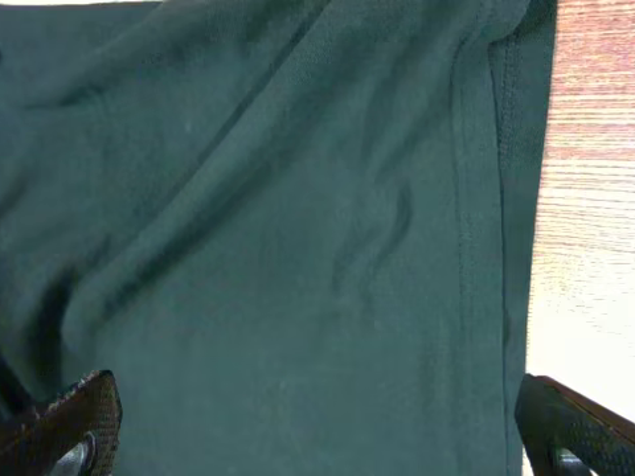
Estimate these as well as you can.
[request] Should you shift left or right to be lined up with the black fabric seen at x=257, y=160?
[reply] left
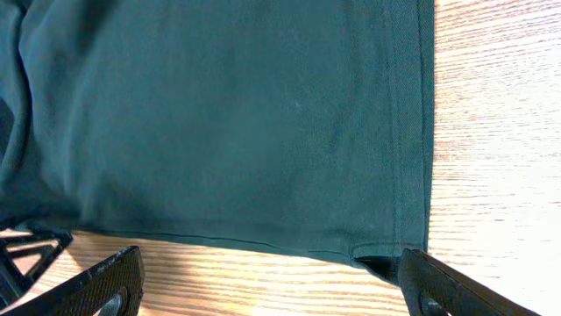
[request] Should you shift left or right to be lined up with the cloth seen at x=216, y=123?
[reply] left
